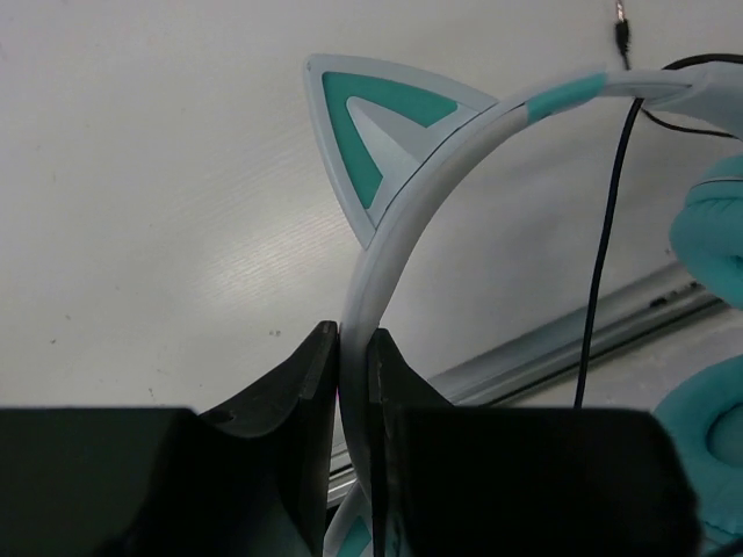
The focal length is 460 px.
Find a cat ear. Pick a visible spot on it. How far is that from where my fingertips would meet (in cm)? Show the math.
Where the fingertips would meet: pixel (352, 333), depth: about 14.9 cm
Cat ear: pixel (383, 115), depth: about 12.0 cm
Ahead = object depth - fingertip depth = 12.0 - 14.9 = -2.9 cm
Right of the fingertips: about 0.9 cm
Down from the fingertips: about -6.1 cm
Total distance = sqrt(ahead^2 + right^2 + down^2) = sqrt((-2.9)^2 + 0.9^2 + (-6.1)^2) = 6.8 cm
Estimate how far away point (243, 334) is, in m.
0.354
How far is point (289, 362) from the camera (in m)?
0.109
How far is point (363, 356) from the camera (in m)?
0.129
